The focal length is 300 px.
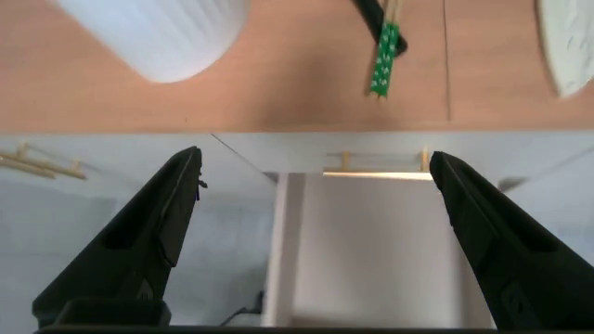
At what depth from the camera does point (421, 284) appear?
0.58 m

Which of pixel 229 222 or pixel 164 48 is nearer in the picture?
pixel 164 48

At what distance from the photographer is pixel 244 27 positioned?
326 mm

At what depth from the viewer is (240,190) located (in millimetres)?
750

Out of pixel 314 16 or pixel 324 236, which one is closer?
pixel 314 16

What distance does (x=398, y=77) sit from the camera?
10.59 inches

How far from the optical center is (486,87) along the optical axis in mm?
248

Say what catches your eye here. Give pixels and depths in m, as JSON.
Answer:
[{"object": "white utensil", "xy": [566, 46], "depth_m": 0.233}, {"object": "holder", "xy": [162, 32], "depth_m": 0.258}]

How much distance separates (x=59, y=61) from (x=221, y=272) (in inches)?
34.21

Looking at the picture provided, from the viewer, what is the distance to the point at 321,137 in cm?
34.1

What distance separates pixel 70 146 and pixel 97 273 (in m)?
0.54

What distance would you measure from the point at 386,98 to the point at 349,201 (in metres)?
0.41

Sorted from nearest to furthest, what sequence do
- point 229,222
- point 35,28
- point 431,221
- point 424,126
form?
point 424,126
point 35,28
point 431,221
point 229,222

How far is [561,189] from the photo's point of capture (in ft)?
1.55

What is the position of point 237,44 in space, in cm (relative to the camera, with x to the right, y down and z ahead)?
(-6.2, -13.0, 32.4)

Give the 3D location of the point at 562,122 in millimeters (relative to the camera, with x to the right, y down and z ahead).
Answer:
(205, -34, 231)

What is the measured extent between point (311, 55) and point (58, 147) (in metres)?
0.47

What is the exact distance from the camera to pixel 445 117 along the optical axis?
24.9 centimetres
